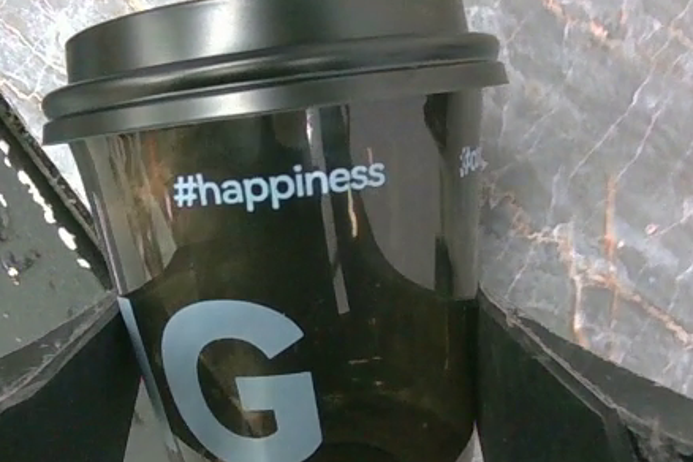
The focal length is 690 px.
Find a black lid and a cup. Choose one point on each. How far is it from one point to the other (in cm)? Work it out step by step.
Black lid: at (296, 48), depth: about 9.5 cm
Cup: at (265, 116), depth: about 9.5 cm
Gap in the image plane: about 1.0 cm
Depth gap = 9.5 - 9.5 = 0.0 cm
Distance = sqrt(gap in the image plane^2 + depth gap^2) = sqrt(1.0^2 + 0.0^2) = 1.0 cm
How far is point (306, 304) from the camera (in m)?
0.10
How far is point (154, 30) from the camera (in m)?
0.10
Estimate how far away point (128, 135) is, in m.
0.10
